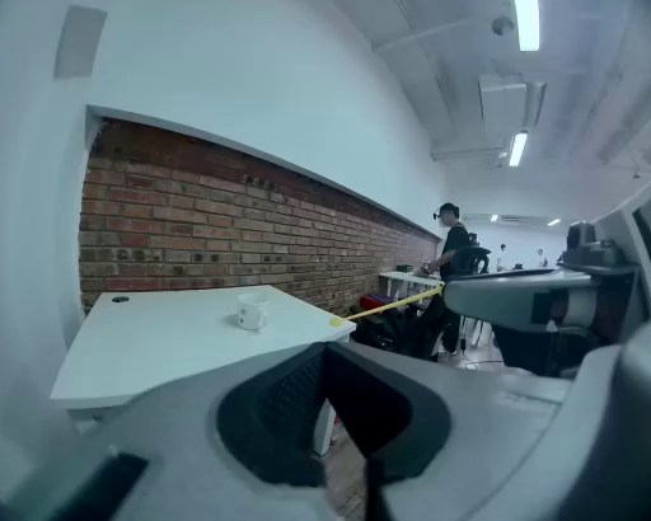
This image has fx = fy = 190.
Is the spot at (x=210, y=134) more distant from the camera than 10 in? Yes.
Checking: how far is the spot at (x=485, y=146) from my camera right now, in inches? About 92.0 in.
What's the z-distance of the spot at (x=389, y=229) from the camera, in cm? About 213.0 cm.
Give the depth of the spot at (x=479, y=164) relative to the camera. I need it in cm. About 325.5 cm.
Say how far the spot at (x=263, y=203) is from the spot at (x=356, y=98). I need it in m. About 1.153 m.
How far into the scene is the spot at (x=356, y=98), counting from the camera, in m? About 1.222 m.
